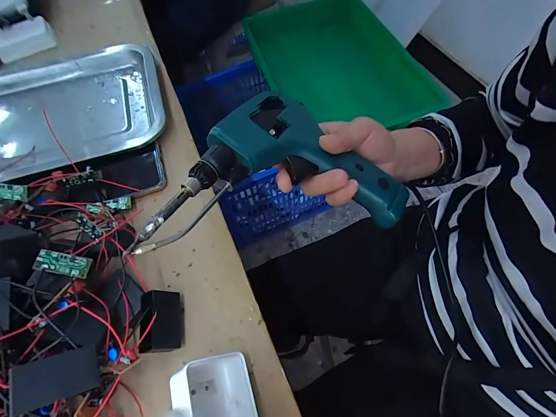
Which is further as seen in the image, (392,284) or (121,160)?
(392,284)

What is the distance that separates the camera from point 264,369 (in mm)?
247

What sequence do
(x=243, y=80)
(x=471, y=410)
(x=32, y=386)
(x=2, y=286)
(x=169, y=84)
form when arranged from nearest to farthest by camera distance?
(x=32, y=386) → (x=2, y=286) → (x=471, y=410) → (x=169, y=84) → (x=243, y=80)

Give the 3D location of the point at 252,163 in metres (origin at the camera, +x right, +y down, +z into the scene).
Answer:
(-0.021, -0.036, 0.234)

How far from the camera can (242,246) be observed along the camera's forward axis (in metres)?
1.13

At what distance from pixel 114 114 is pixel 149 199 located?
0.506ft

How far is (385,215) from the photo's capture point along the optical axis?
0.26 m

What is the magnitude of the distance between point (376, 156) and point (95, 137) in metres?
0.35

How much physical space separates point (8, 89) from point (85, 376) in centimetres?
43.8

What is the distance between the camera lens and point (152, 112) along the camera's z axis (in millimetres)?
381

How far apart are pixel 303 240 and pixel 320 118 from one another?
0.94m

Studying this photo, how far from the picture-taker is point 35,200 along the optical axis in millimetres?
305

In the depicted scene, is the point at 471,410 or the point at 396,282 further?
the point at 396,282

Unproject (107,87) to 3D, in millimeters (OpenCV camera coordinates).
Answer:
(-245, -174, 424)

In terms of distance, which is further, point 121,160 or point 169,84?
point 169,84

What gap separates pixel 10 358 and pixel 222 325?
15.5 cm

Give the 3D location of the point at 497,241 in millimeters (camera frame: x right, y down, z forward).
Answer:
(195, 29, 262)

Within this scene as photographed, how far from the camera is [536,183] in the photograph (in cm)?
22.8

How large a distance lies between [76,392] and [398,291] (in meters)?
0.37

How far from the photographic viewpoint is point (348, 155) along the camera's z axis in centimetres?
26.2

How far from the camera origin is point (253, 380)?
0.24 metres

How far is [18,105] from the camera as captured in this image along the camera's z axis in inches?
16.34

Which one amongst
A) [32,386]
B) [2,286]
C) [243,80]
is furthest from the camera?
[243,80]
